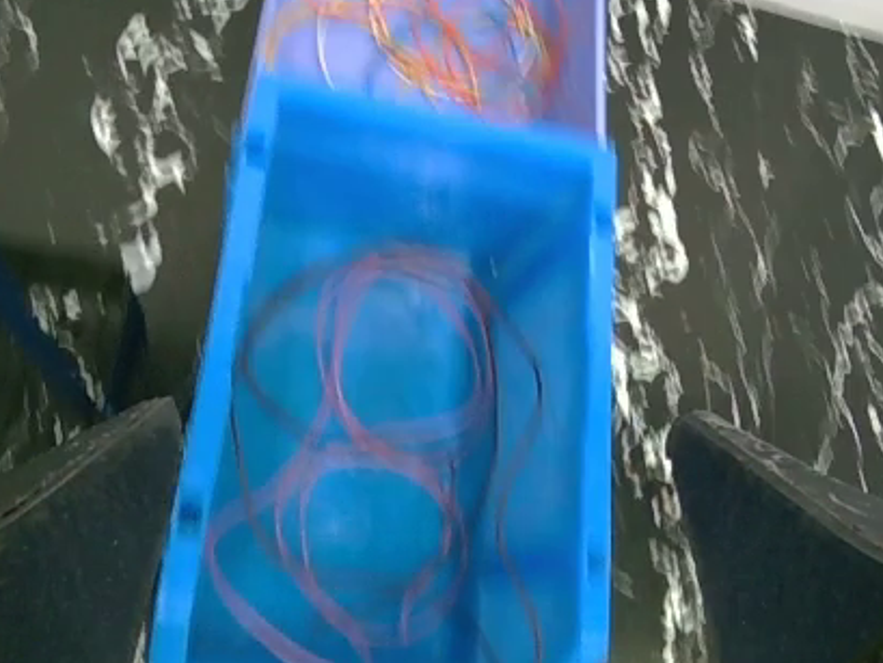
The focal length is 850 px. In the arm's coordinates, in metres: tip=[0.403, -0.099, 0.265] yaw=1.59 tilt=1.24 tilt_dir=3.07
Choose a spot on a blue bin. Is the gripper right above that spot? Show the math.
Blue bin: pixel (340, 173)
Where the gripper would land: (287, 556)
Offset right in the picture: about 0.006 m
Offset up in the picture: about 0.159 m
Picture right, in the arm's axes = (cos(yaw), sin(yaw)) = (cos(1.59), sin(1.59)) = (-0.019, 1.000)
Picture up, in the arm's axes = (-sin(yaw), cos(yaw)) = (-1.000, -0.019)
Move = offset right * picture right + offset up * picture up = 0.006 * (-0.019, 1.000) + 0.159 * (-1.000, -0.019) = (-0.159, 0.003) m
Target = tip + move = (0.403, -0.099) + (-0.159, 0.003) = (0.244, -0.096) m
Length of the move = sqrt((-0.159)^2 + 0.003^2) = 0.159 m
Lined up (within 0.02 m)? 0.159 >= 0.02, so no
